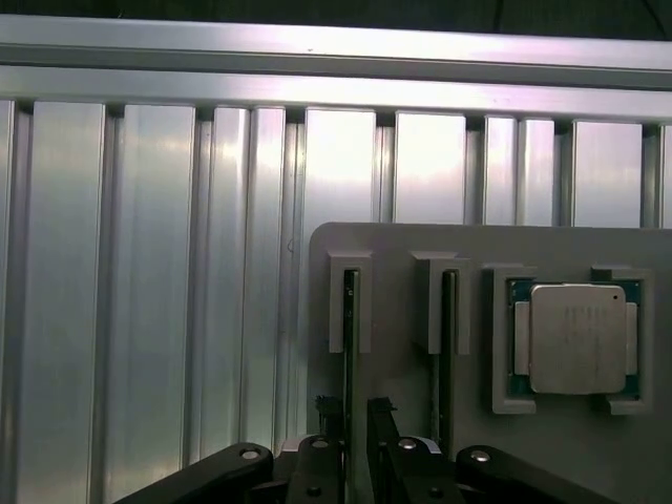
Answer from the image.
Give the depth of the spot at pixel [255, 467] relative to the camera. Answer: 9.5 cm
Give the pixel coordinates of a processor chip. Answer: [576, 338]
Tell me the distance from the viewpoint to the ram at [349, 320]. Answer: 15.1 cm
Give a pixel on a grey fixture plate, and its distance along the optical axis in cm. Answer: [399, 247], 17.4 cm
